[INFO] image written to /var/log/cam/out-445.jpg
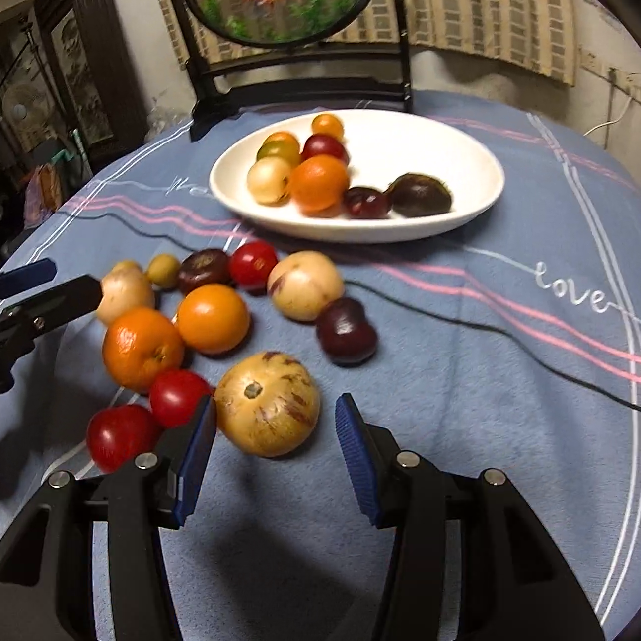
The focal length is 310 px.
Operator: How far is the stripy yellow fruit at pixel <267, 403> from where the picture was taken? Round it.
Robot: 11 centimetres
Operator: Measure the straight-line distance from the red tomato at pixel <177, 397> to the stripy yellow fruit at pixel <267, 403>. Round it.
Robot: 4 centimetres
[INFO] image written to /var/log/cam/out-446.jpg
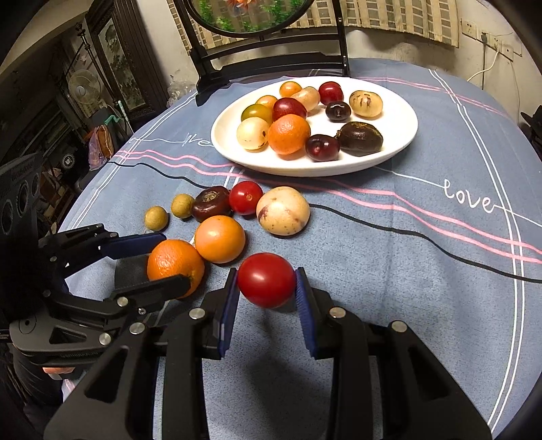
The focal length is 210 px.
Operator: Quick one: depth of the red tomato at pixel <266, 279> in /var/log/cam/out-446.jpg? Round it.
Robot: 10 centimetres
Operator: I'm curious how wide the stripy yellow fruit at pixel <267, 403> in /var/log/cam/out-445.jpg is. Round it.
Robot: 4 centimetres
